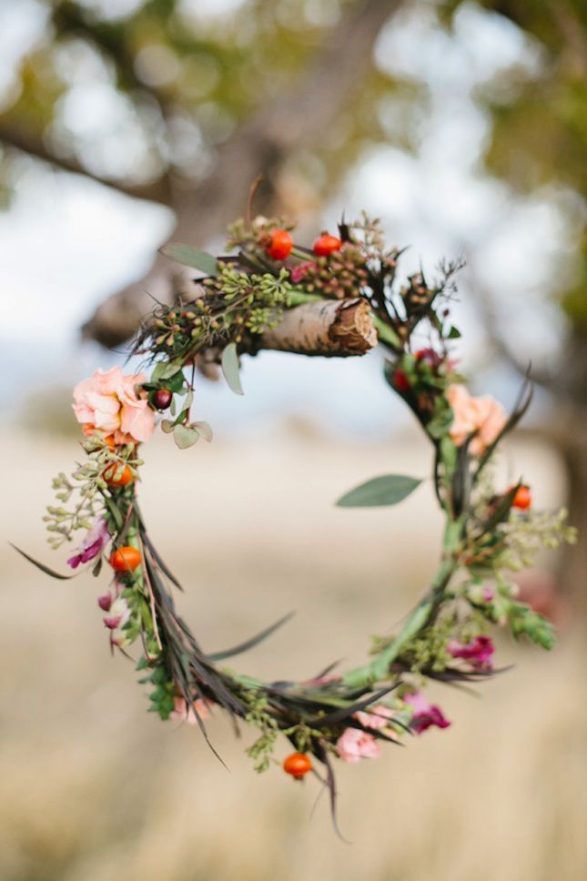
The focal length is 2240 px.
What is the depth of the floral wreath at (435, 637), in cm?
106.0
